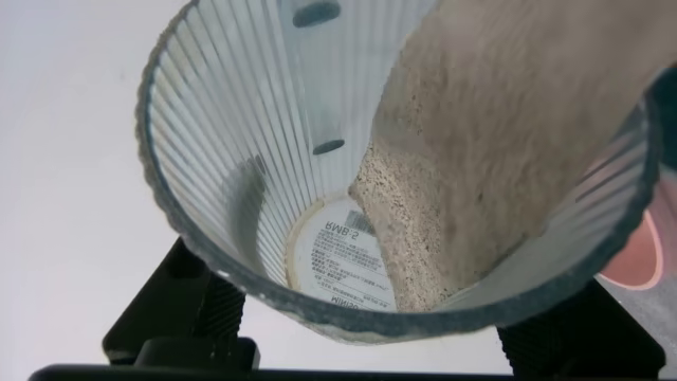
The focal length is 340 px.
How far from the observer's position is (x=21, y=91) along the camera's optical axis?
0.32 m

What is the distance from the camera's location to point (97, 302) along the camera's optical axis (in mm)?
360

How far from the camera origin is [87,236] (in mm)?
347

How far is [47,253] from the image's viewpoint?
34.9 centimetres

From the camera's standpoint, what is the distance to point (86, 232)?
34.6 centimetres

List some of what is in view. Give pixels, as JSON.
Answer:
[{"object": "clear ribbed cup", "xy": [229, 159]}]

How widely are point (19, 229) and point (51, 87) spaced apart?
147 mm

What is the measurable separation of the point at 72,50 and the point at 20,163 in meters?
0.12

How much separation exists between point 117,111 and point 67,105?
0.160ft

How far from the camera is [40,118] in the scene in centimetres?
32.4

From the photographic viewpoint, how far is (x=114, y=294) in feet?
1.19

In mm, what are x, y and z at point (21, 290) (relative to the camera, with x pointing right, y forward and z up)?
(-324, 353, -106)

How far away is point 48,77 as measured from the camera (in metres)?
0.32

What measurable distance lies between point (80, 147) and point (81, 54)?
8.7 cm

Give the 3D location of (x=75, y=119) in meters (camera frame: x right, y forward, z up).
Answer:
(-0.246, 0.324, 0.067)
